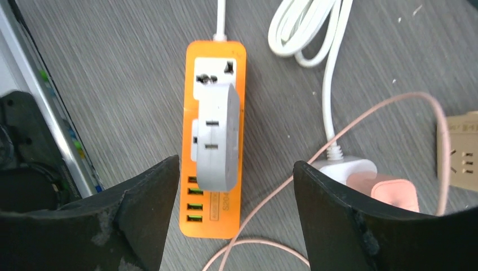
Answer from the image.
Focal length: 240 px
1. Report the 3D vector pointing from the gripper's fingertips to the pink plug. Axes: x right, y down, z forward. Units: cm.
(9.6, 1.6, -0.1)
2. Along the camera's axes (x right, y down, z forward), how many cm is the white plug adapter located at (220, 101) from the gripper's fingertips in x, in y, and in z? Make each value positive if it lies on that axis's positive side of the fingertips.
(-0.8, -3.5, -1.8)
3. Could you work out the 3D offset from the gripper's fingertips to the orange power strip? Three numbers please, in cm, along the camera axes: x right, y down, z forward.
(-2.1, 4.3, 4.5)
